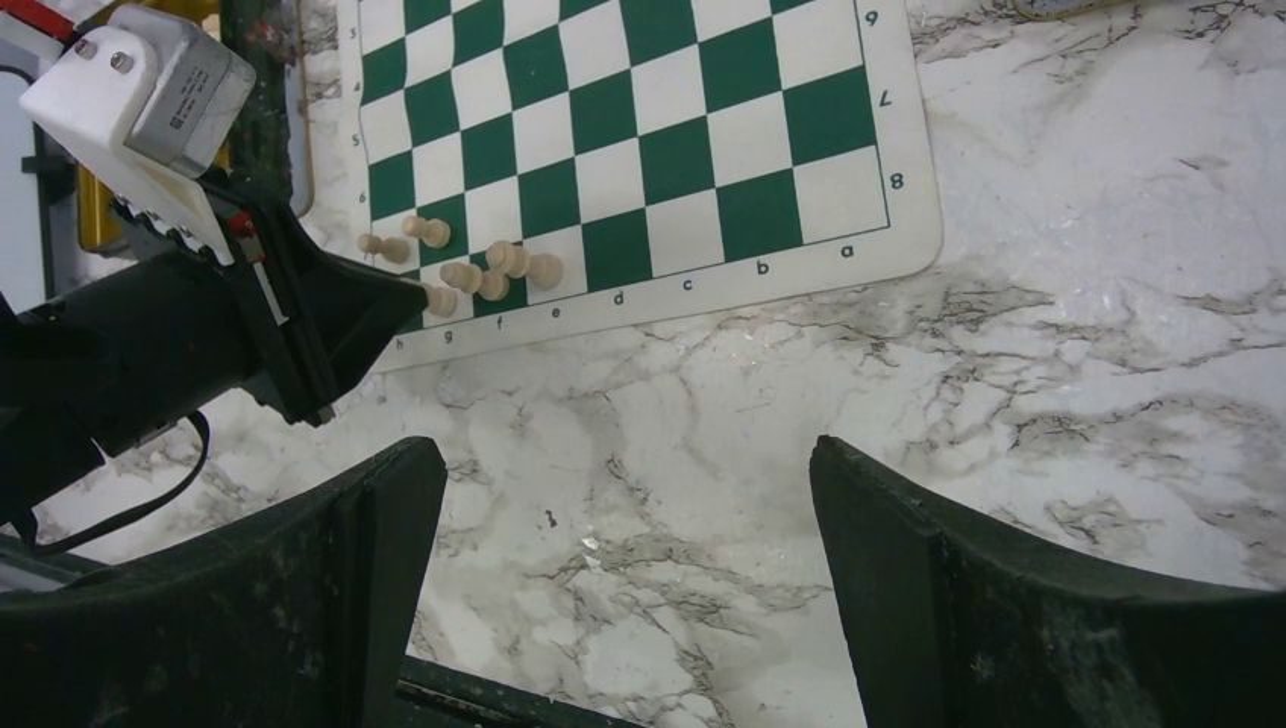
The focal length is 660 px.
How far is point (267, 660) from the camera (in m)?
0.082
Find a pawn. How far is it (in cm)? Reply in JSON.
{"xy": [395, 251], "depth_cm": 38.8}
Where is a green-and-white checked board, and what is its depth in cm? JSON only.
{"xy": [677, 140], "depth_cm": 32.2}
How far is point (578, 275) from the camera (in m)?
0.342
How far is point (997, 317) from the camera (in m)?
0.261
